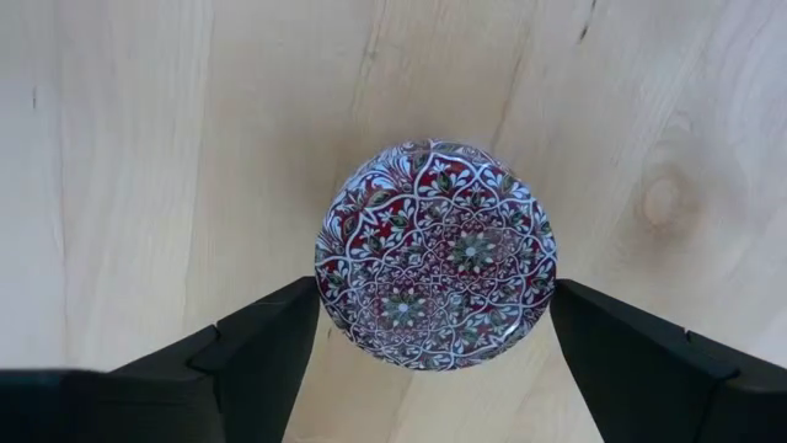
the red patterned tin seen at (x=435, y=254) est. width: 6.1 cm
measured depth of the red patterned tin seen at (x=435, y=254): 9.7 cm
